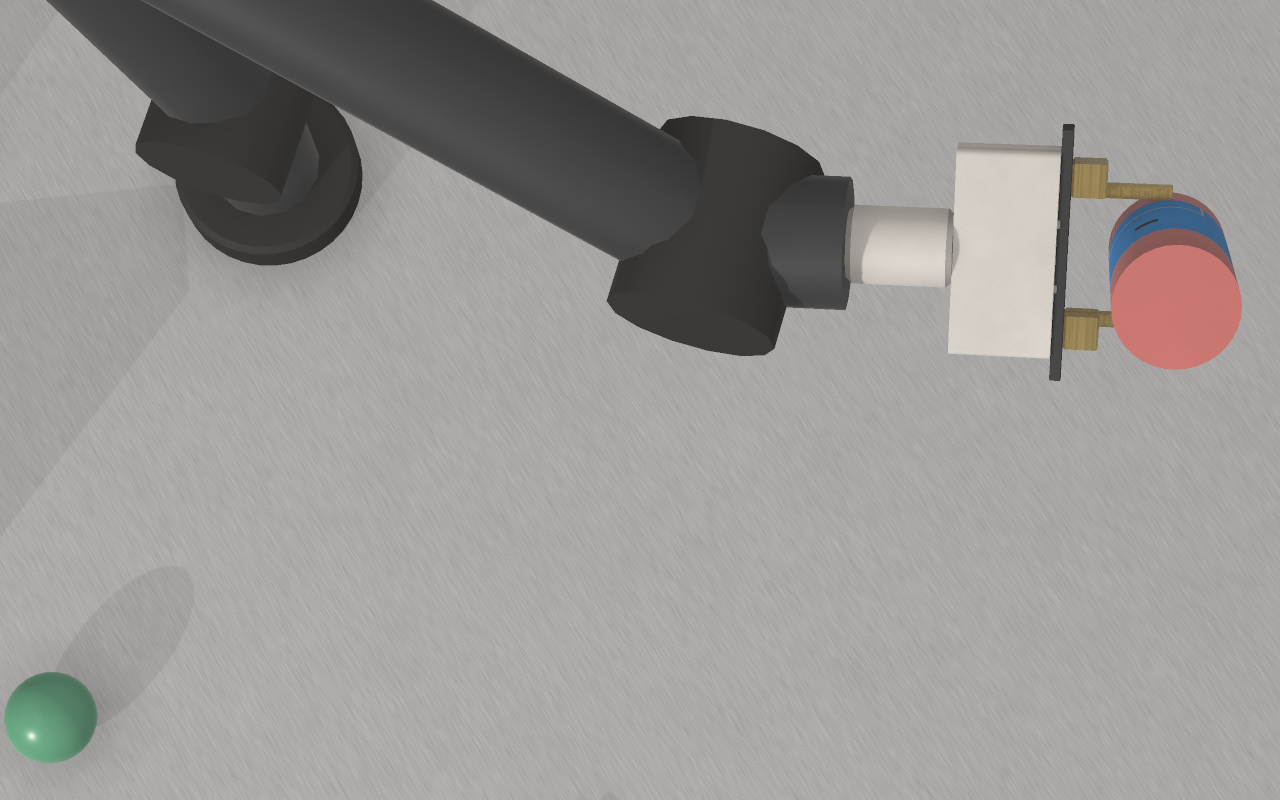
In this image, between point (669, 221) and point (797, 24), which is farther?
point (797, 24)

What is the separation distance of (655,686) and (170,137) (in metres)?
0.46

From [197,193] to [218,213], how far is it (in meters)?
0.02

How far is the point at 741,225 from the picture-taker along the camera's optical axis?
123.1cm

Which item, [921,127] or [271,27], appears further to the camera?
[921,127]

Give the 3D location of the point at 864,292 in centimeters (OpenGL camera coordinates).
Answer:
(14.9, 7.1, -159.1)

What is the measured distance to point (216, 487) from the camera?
5.117ft

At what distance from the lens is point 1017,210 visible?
1.23 m

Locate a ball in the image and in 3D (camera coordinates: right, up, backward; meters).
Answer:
(50, 717), at (-0.361, -0.194, -1.471)

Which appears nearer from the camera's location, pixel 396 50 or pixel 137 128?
pixel 396 50

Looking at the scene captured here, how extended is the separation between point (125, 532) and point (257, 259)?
19.7 centimetres

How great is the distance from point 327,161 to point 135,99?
15.0 centimetres

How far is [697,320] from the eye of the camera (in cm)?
125.2

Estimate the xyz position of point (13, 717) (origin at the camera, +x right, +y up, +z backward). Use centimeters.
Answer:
(-38.5, -19.5, -147.7)

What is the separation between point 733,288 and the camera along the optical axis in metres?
1.23

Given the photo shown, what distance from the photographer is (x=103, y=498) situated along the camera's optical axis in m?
1.56

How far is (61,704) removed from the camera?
147.6 cm

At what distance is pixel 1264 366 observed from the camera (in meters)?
1.58
